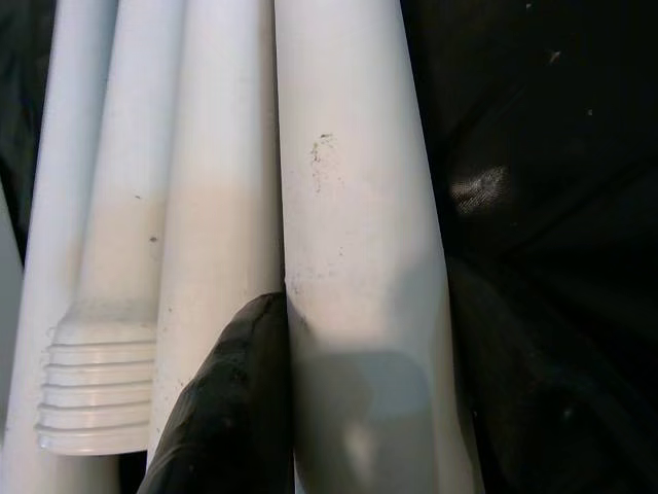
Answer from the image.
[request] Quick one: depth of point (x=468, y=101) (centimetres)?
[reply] 11 cm
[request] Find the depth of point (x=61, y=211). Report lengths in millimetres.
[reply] 137 mm
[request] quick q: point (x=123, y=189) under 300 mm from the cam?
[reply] Yes
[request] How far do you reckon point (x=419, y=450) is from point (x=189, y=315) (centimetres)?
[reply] 6 cm
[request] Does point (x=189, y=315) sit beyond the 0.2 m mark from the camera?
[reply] No
